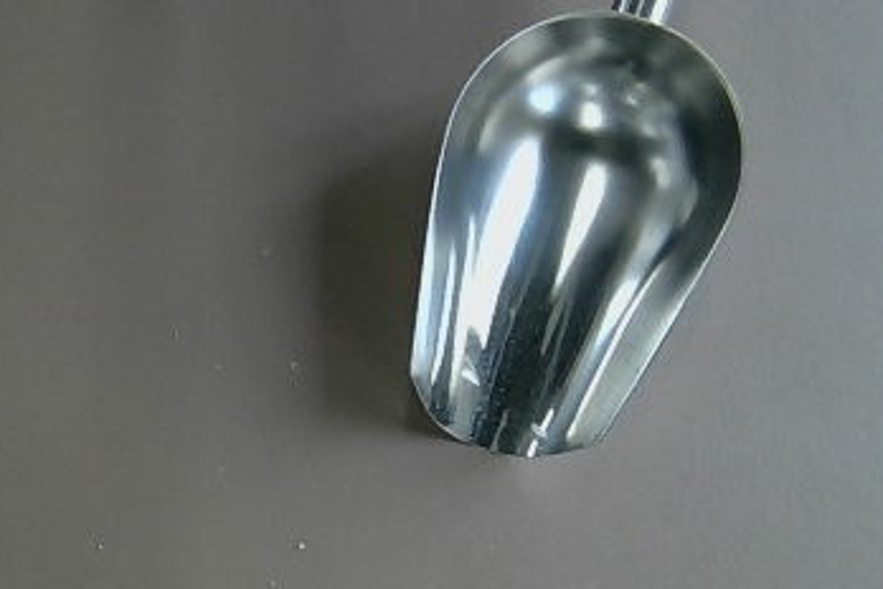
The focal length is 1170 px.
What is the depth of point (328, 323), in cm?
41.5
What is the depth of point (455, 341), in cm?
39.5
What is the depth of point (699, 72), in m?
0.372
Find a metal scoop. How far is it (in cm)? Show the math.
Location: (574, 234)
Endpoints: (466, 83), (739, 138)
Span in pixels = sqrt((739 - 466)^2 + (138 - 83)^2) = 278 px
Real span: about 8.8 cm
Depth = focal length * real span / span in pixels = 1170 * 8.8 / 278 = 37.0 cm
